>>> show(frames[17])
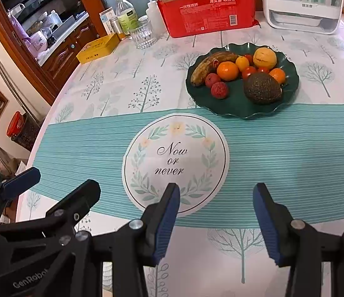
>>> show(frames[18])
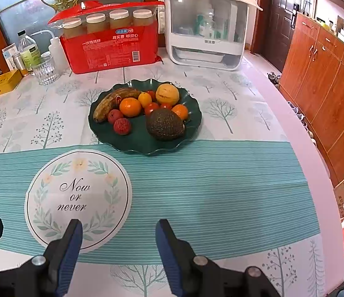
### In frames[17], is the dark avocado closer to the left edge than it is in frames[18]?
No

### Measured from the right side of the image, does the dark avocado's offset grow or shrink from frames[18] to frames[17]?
Shrink

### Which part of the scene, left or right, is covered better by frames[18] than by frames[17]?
Right

